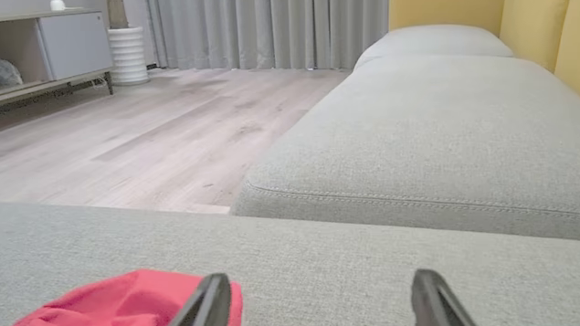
> Less than 140 cm between the lens and the spot at pixel (7,95)? Return a boolean.
False
> Less than 80 cm between the lens and the spot at pixel (307,137)? Return a boolean.
True
> Less than 50 cm between the lens and the spot at pixel (349,86)? Return a boolean.
False
> Less than 17 cm between the lens and the spot at pixel (332,226)? Return a boolean.
False
> Less than 90 cm between the lens and the spot at pixel (508,174)? Return a boolean.
True
> Less than 200 cm between the lens and the spot at pixel (375,5)? Return a boolean.
False
